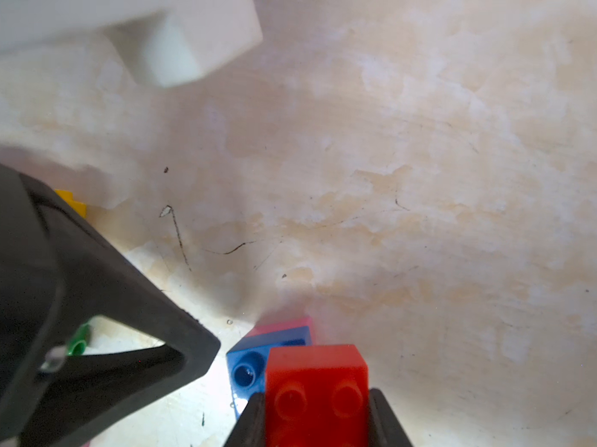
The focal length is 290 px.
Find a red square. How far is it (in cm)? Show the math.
Location: (315, 376)
Edge pixels: (266, 413), (367, 412)
Span in the image = sqrt((367 - 266)^2 + (413 - 412)^2) = 101 px
Real span: about 3.0 cm
Distance from the camera = focal length * real span / span in the image = 290 * 3.0 / 101 = 8.6 cm
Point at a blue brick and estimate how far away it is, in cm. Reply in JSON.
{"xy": [247, 357], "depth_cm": 10.8}
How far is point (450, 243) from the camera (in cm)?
14.6
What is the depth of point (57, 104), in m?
0.16
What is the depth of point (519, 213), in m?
0.14
